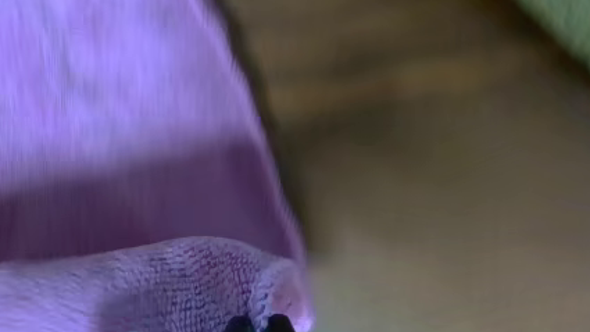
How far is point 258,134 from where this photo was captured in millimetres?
194

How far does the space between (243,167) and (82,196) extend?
71 millimetres

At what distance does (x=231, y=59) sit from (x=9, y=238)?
126 millimetres

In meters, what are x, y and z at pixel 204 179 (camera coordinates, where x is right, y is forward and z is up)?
(-0.038, 0.186, -0.006)

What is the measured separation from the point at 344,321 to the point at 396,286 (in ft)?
0.084

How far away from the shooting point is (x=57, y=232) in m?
0.185

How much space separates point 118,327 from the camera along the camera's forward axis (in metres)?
0.132

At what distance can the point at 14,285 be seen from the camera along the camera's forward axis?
13.8 centimetres

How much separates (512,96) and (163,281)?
6.19 inches

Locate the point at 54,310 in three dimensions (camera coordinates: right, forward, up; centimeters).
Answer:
(-7.8, 13.7, -4.7)

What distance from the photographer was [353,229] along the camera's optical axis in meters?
0.190

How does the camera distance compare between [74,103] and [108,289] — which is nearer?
[108,289]

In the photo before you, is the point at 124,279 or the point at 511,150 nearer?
the point at 124,279

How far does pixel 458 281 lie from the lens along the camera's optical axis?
0.612 feet

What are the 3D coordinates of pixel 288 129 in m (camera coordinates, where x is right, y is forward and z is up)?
(-0.003, 0.195, 0.015)

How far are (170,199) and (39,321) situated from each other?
67mm

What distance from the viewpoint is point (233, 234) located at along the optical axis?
0.601ft

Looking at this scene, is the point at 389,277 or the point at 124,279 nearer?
the point at 124,279

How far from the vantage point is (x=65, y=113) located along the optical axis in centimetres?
19.4

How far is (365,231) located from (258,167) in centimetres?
5.2

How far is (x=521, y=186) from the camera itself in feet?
0.624
